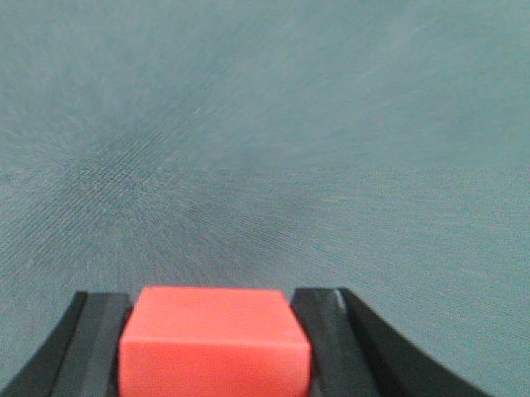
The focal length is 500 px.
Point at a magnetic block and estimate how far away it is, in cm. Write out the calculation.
Location: (215, 366)
Endpoints: (119, 367), (310, 367)
Span in the image = 310 - 119 = 191 px
Actual span ≈ 3.4 cm
Depth = focal length × actual span / span in the image = 500 × 3.4 / 191 = 8.9 cm
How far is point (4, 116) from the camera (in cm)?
25.9
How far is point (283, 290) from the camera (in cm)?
23.6
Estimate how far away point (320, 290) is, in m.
0.106
